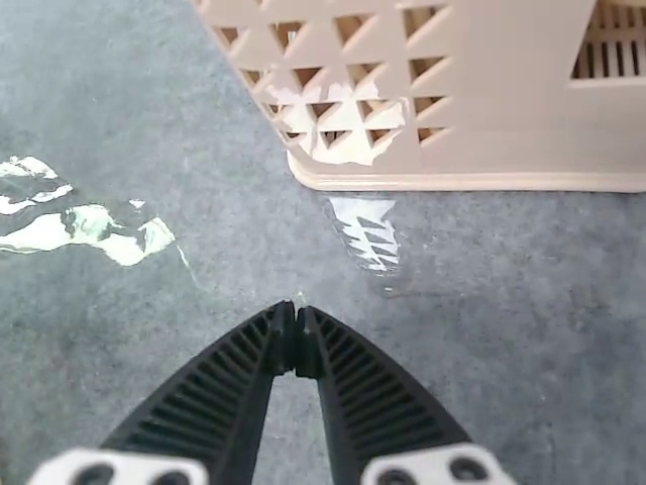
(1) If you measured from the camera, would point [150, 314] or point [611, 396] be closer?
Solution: point [611, 396]
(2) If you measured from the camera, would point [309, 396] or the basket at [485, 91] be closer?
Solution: the basket at [485, 91]
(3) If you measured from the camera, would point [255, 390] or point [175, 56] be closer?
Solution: point [255, 390]
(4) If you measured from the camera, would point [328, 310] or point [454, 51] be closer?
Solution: point [454, 51]
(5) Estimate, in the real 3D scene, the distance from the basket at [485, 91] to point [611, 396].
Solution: 101 millimetres
